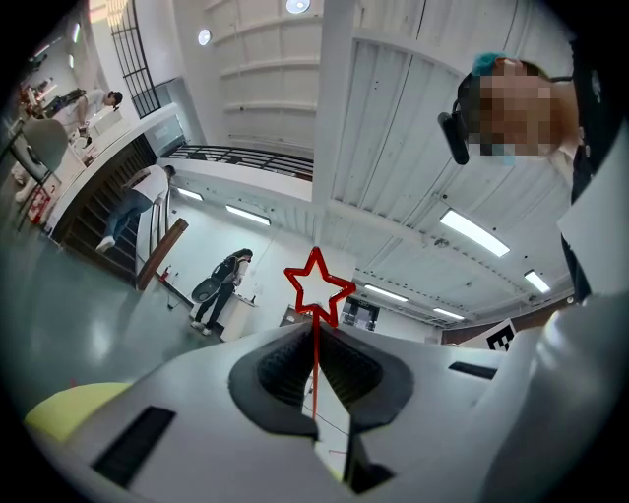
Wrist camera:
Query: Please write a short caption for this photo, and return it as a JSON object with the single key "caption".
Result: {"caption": "A fisheye view past a gripper's dark jaws toward a red star in a bright indoor space"}
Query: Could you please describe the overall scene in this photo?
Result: This is a wide fisheye view of a bright indoor space with white walls, a ribbed ceiling and long lights, seen from above a gripper with dark jaws. A red star outline on a thin stick stands out in the middle. Several people are around the room, including one close to the camera at the upper right whose face is pixelated.
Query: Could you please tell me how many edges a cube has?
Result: Twelve edges
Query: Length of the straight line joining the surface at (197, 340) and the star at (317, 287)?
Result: 2.04 m
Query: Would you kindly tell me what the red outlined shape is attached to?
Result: The red star outline is on top of a thin red stick.
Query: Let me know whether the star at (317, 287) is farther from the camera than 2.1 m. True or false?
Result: true
